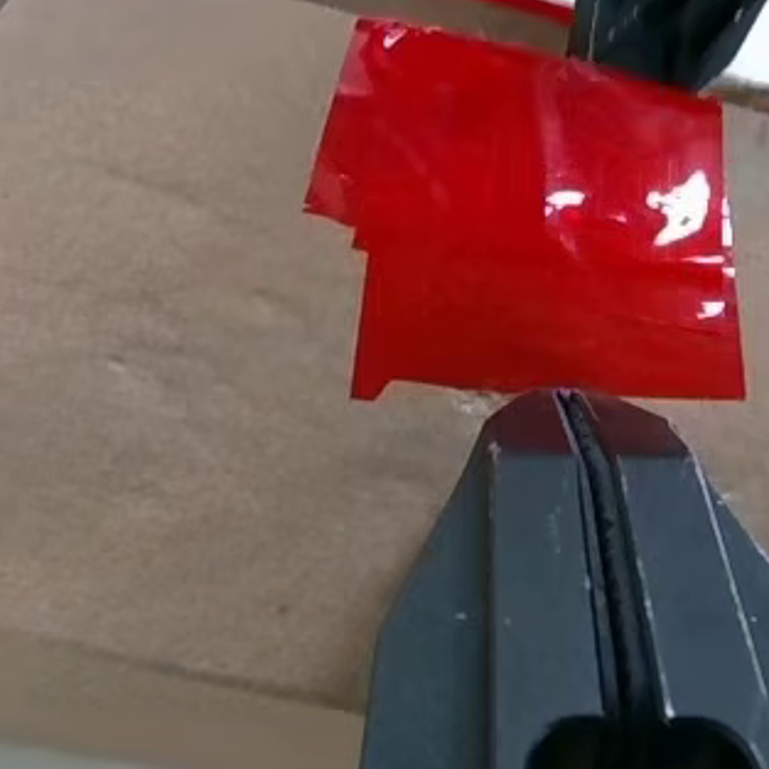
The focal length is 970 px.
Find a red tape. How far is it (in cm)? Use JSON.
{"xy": [531, 197], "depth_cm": 10.7}
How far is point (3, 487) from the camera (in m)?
0.091
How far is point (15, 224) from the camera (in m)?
0.107
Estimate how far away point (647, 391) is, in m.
0.115
